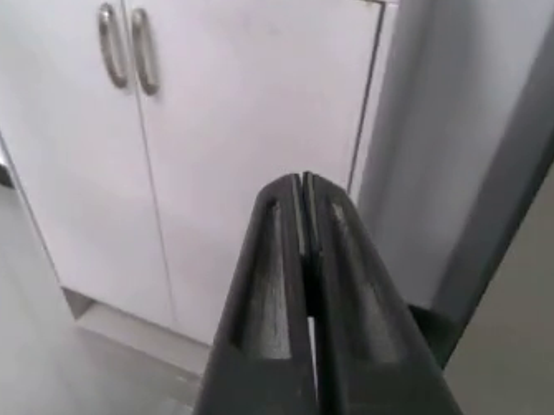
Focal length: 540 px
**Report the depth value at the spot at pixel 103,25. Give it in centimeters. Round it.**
60 centimeters

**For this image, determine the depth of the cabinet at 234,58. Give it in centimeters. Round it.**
58 centimeters

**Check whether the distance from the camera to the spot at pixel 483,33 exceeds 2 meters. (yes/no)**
No

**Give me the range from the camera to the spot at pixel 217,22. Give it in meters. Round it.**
0.56 meters

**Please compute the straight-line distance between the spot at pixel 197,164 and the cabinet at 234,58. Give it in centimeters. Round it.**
18 centimeters

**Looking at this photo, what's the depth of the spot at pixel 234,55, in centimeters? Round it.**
58 centimeters

